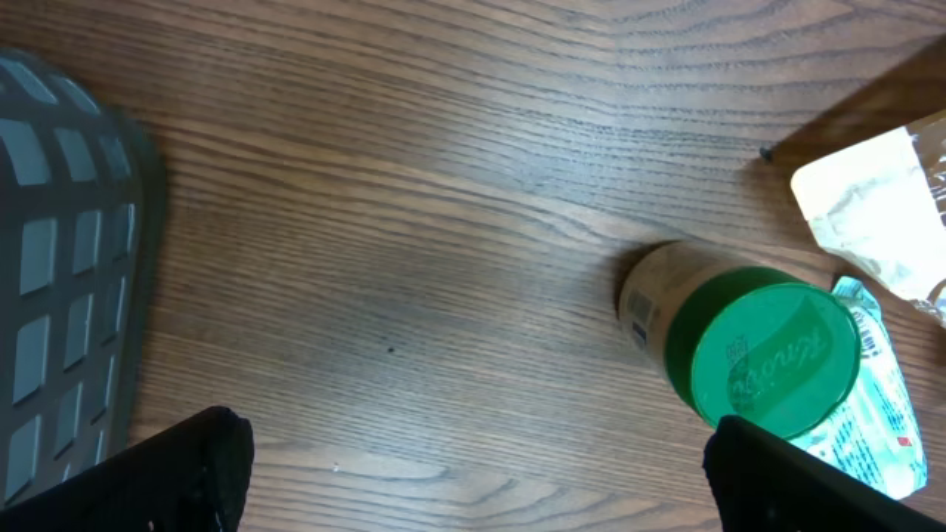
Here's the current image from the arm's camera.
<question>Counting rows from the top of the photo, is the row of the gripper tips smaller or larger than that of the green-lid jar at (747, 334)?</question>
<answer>larger</answer>
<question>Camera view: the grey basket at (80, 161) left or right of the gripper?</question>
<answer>left</answer>
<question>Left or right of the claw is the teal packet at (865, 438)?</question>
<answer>right</answer>
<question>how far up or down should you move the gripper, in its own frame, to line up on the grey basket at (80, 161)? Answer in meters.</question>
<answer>up 0.034 m</answer>
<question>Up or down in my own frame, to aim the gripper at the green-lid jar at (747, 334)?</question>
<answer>down</answer>
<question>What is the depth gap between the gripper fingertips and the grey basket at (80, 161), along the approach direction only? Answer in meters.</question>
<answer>approximately 0.087 m</answer>
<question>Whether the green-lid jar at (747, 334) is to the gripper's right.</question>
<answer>yes</answer>
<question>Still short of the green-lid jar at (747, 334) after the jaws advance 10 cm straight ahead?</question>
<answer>no</answer>
